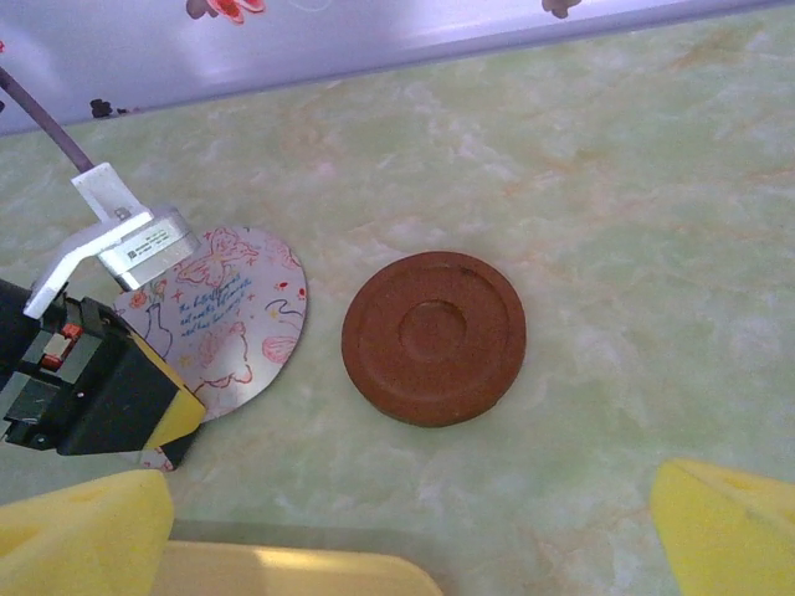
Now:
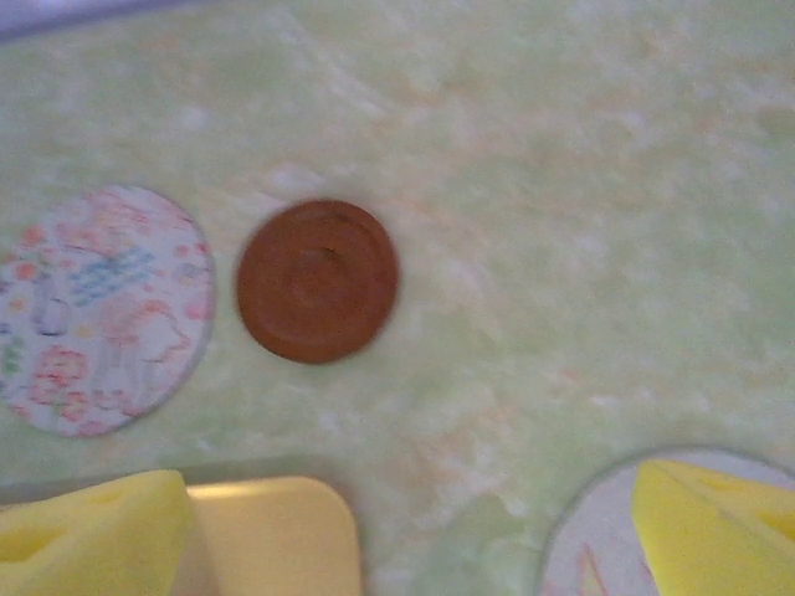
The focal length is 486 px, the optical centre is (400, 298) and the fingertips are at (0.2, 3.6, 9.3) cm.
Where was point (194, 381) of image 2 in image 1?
[281, 428]
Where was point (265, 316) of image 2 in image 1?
[371, 366]
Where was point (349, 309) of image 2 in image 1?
[468, 369]
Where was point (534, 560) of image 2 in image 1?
out of view
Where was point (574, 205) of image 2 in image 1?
[733, 280]
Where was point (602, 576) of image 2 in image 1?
out of view
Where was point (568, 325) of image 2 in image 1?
[735, 416]
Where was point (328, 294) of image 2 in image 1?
[444, 351]
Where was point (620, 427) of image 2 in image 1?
out of view
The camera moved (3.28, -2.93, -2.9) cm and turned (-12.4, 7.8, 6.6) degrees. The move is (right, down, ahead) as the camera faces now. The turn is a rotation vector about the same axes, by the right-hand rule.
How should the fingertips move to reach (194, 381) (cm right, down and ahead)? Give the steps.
In image 1: (281, 428)
Lens distortion: small
Corrected for the turn = (281, 428) rotated by (12.4, -7.8, -6.6) degrees = (224, 339)
Shift in y = 339 - 381 = -42 px
Pixels from centre = 339 - 298 = 41 px
Depth = (focal length * move down - pixels from centre * move ahead) / shift = (486 * (-2.93) - 41 * (-2.9)) / (-42) = (-1423.98 - (-118.9)) / (-42) = -1305.08 / (-42) = 31.1 cm
Right of the camera: about -13.3 cm
Down from the camera: about 5.3 cm
Offset = (right, down, depth) - fingertips = (-13.3, 5.3, 31.1) - (0.2, 3.6, 9.3) = (-13.5, 1.7, 21.8) cm
Between the fingers? no
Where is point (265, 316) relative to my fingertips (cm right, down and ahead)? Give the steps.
In image 1: (371, 366)
Lens distortion: small
Corrected for the turn = (371, 366) rotated by (12.4, -7.8, -6.6) degrees = (306, 267)
Shift in y = 267 - 316 = -49 px
Pixels from centre = 267 - 298 = -31 px
Depth = (focal length * move down - pixels from centre * move ahead) / shift = (486 * (-2.93) - (-31) * (-2.9)) / (-49) = (-1423.98 - 89.9) / (-49) = -1513.88 / (-49) = 30.9 cm
Right of the camera = (x - centre x) * depth / focal length = (265 - 400) * 30.9 / 486 = -8.6 cm
Down from the camera = (y - centre y) * depth / focal length = (316 - 298) * 30.9 / 486 = 1.1 cm
Offset = (right, down, depth) - fingertips = (-8.6, 1.1, 30.9) - (0.2, 3.6, 9.3) = (-8.8, -2.5, 21.6) cm
Between the fingers? no
